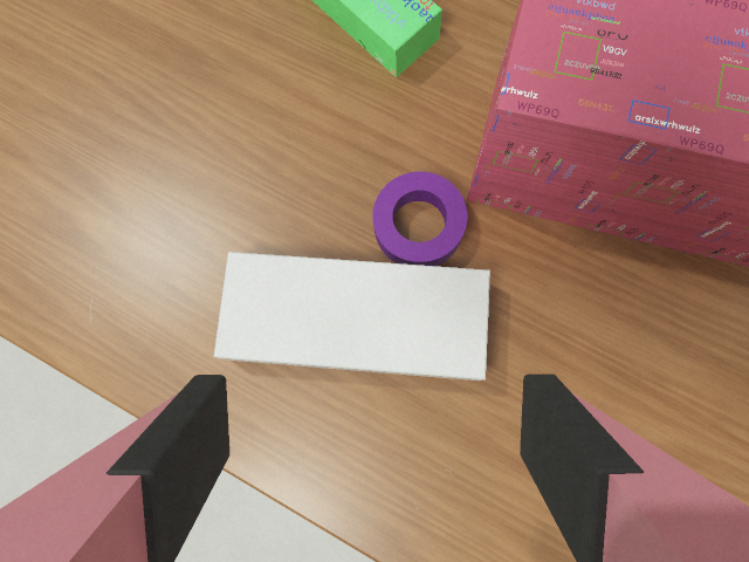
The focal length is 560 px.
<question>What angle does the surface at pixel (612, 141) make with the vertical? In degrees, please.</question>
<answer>0</answer>
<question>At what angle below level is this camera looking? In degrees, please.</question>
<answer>78</answer>
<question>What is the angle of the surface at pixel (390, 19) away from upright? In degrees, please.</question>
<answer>90</answer>
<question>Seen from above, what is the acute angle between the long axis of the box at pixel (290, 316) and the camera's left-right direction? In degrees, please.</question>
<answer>5</answer>
